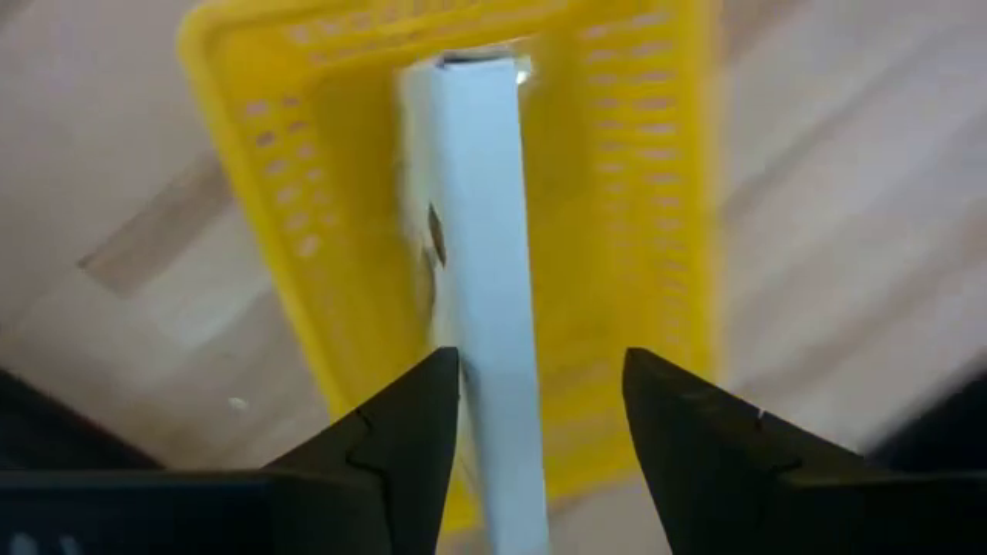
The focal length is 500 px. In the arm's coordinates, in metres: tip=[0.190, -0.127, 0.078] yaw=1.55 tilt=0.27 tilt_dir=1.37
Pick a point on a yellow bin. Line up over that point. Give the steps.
Yellow bin: pixel (648, 202)
Going straight down, the gripper lands at: (458, 237)
Error right in the image ~ 0.061 m
Error up in the image ~ 0.018 m
Image right, in the arm's axes = (cos(yaw), sin(yaw)) = (cos(1.55), sin(1.55)) = (0.021, 1.000)
Image up, in the arm's axes = (-sin(yaw), cos(yaw)) = (-1.000, 0.021)
Move = error right * image right + error up * image up = 0.061 * (0.021, 1.000) + 0.018 * (-1.000, 0.021) = (-0.017, 0.061) m
Goal = tip + move = (0.190, -0.127) + (-0.017, 0.061) = (0.173, -0.066) m
Length of the move = sqrt((-0.017)**2 + 0.061**2) = 0.063 m
Already lined up (within 0.02 m)? 0.063 >= 0.02, so no
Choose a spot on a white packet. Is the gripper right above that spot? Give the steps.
White packet: pixel (486, 262)
Going straight down, the gripper lands at: (458, 237)
Error right in the image ~ -0.014 m (measured parallel to the ground, though from here the point appears right of the landing spot)
Error up in the image ~ 0.028 m (measured parallel to the ground, though from here the point appears below the landing spot)
Image right, in the arm's axes = (cos(yaw), sin(yaw)) = (cos(1.55), sin(1.55)) = (0.021, 1.000)
Image up, in the arm's axes = (-sin(yaw), cos(yaw)) = (-1.000, 0.021)
Move = error right * image right + error up * image up = -0.014 * (0.021, 1.000) + 0.028 * (-1.000, 0.021) = (-0.028, -0.013) m
Goal = tip + move = (0.190, -0.127) + (-0.028, -0.013) = (0.162, -0.140) m
Length of the move = sqrt((-0.028)**2 + (-0.013)**2) = 0.031 m
Lined up (within 0.02 m)? 0.031 >= 0.02, so no
